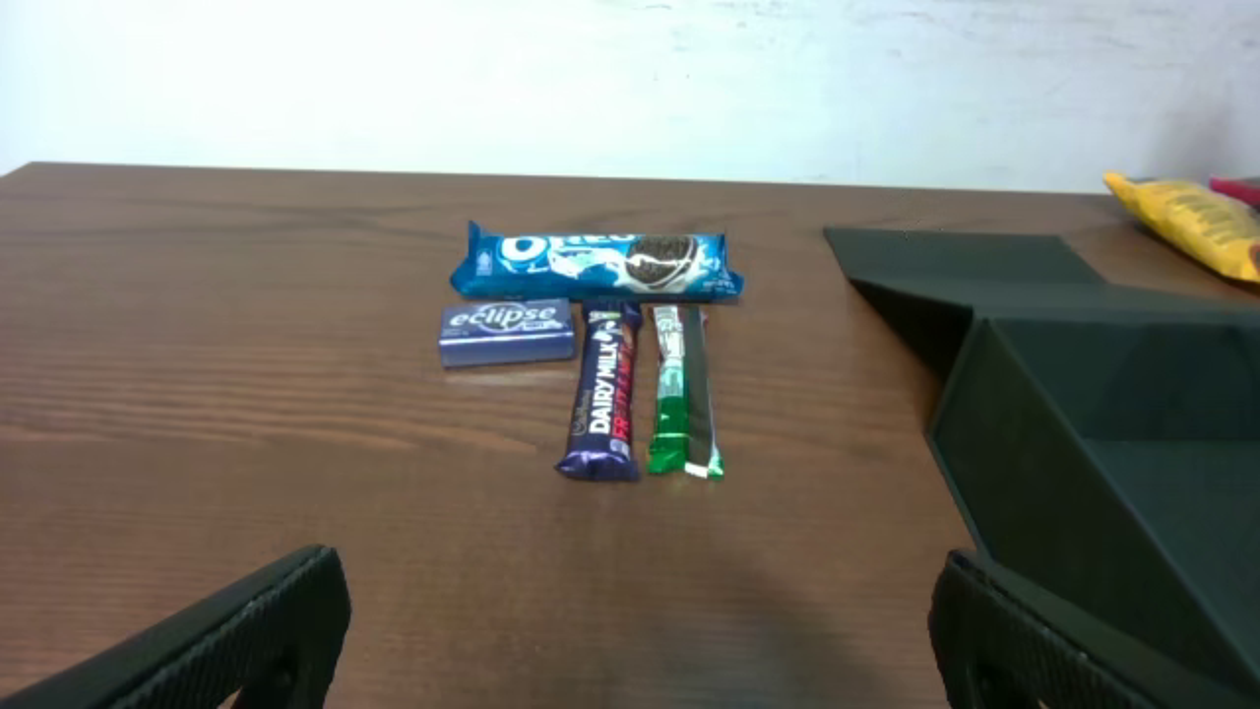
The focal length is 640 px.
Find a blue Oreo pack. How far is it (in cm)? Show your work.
Position in the image: (579, 266)
Edge pixels: (463, 260), (725, 263)
Size in pixels = sqrt((725 - 463)^2 + (263 - 260)^2) = 262 px
True size ≈ 17.0 cm
Distance from the camera = focal length * true size / size in pixels = 640 * 17.0 / 262 = 41.5 cm
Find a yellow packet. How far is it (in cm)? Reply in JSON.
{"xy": [1201, 219], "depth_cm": 49.6}
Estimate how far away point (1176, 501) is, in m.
0.314
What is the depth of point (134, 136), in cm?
61.4
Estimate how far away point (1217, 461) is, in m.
0.337
